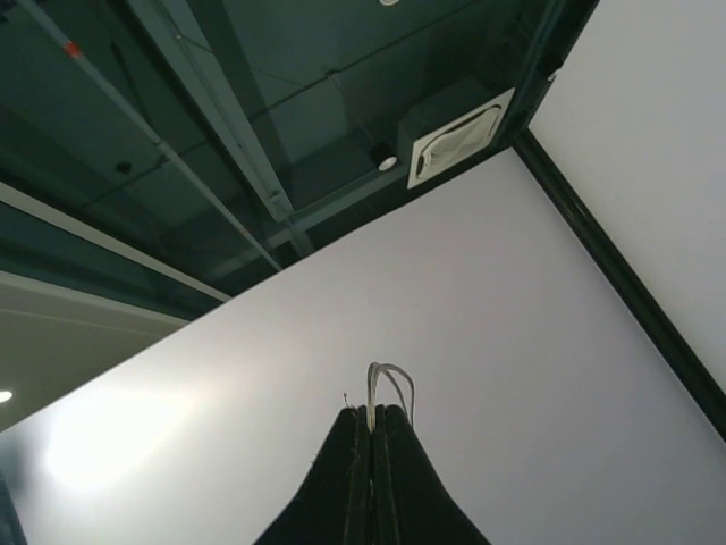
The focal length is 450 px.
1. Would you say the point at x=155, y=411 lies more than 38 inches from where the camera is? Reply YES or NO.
NO.
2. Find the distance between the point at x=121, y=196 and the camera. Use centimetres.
~313.5 centimetres.
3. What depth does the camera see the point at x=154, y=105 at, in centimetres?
~266.4 centimetres.
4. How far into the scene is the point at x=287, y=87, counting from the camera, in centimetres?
~319.5 centimetres.
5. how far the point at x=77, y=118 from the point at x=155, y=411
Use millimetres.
~2395 millimetres.
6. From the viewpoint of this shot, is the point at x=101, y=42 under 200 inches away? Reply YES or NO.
YES.
